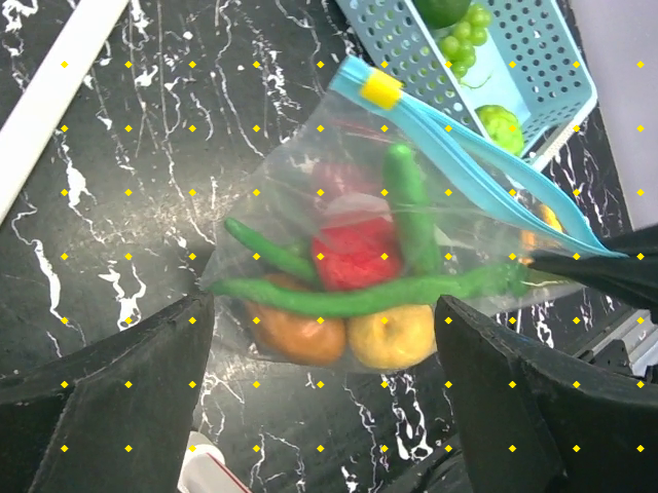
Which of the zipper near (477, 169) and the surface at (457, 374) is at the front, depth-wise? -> In this photo, of the zipper near (477, 169) and the surface at (457, 374), the one closer to the camera is the surface at (457, 374).
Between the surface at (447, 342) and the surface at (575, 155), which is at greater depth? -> Comparing the surface at (447, 342) with the surface at (575, 155), the object at greater depth is the surface at (575, 155).
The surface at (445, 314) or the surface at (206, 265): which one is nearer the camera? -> In this photo, of the surface at (445, 314) and the surface at (206, 265), the one closer to the camera is the surface at (445, 314).
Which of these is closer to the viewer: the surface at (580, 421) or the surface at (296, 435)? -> Comparing the surface at (580, 421) and the surface at (296, 435), the smaller distance from the camera belongs to the surface at (580, 421).
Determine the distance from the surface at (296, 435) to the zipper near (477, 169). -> distance from the surface at (296, 435) to the zipper near (477, 169) is roughly 288 millimeters
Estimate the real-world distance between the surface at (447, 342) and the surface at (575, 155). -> The straight-line distance between the surface at (447, 342) and the surface at (575, 155) is 613 millimeters.
